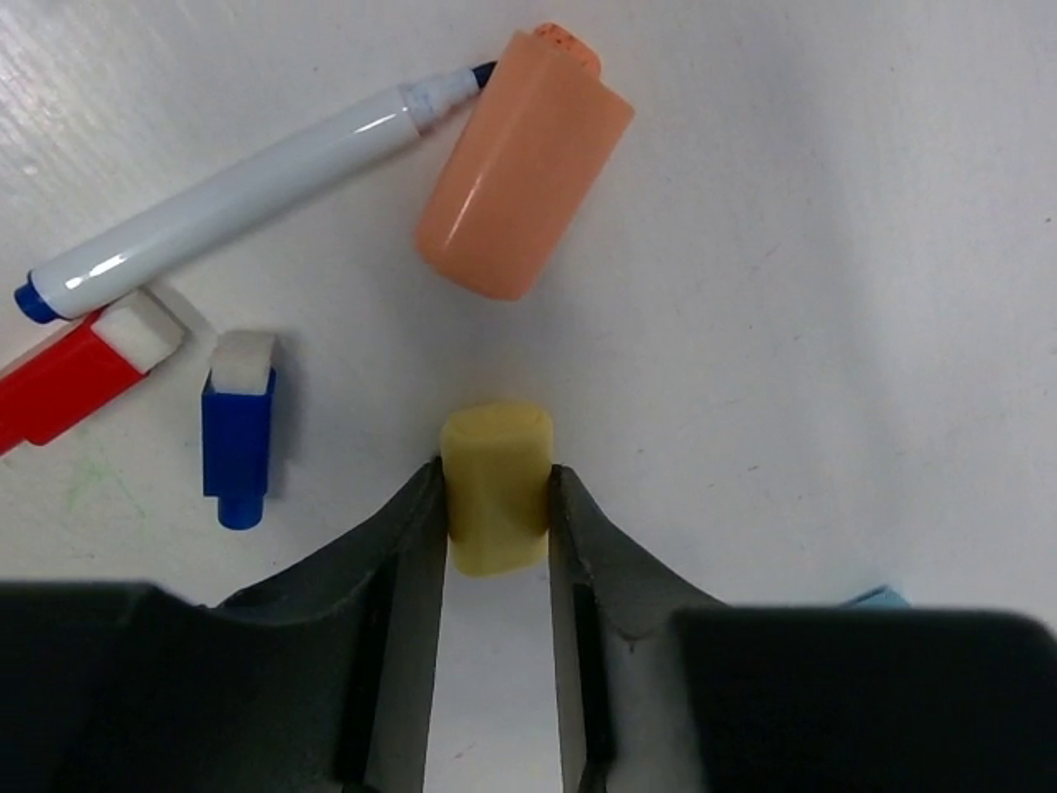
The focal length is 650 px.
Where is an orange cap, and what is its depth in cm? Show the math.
Pixel: (545, 128)
Opposite edges: (452, 280), (589, 48)
Size in the image = √((589 - 452)² + (280 - 48)²) = 269 px
Real size ≈ 4.4 cm
Depth = focal length · real size / size in the image = 650 · 4.4 / 269 = 10.6 cm
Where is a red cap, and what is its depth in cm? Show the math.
Pixel: (104, 354)
Opposite edges: (55, 337), (101, 405)
Size in the image = √((101 - 55)² + (405 - 337)²) = 82 px
Real size ≈ 1.3 cm
Depth = focal length · real size / size in the image = 650 · 1.3 / 82 = 10.3 cm
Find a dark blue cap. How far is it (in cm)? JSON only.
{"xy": [27, 298], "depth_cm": 10.3}
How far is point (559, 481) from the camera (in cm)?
13.0
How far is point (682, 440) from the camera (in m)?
0.163
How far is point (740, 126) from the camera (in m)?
0.125
